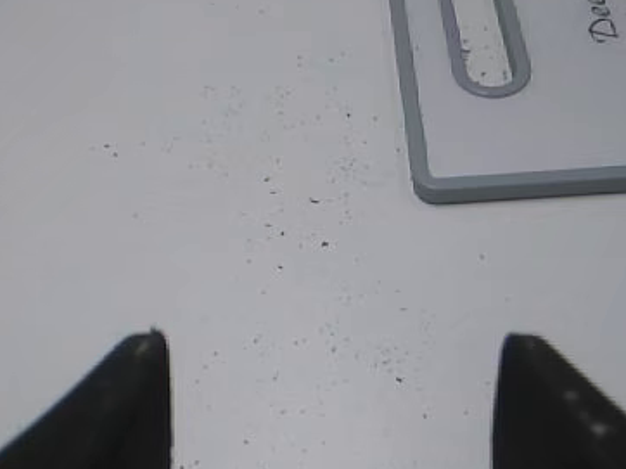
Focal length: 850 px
how far is the board at pixel (x=587, y=173) off the gripper centerline, left or right? No need to be exact. Write numbers in words.
right twelve centimetres
If we only count the gripper's forward direction, how far is the board at pixel (x=587, y=173) from the fingertips? No need to be exact. Write numbers in words.
twenty-six centimetres
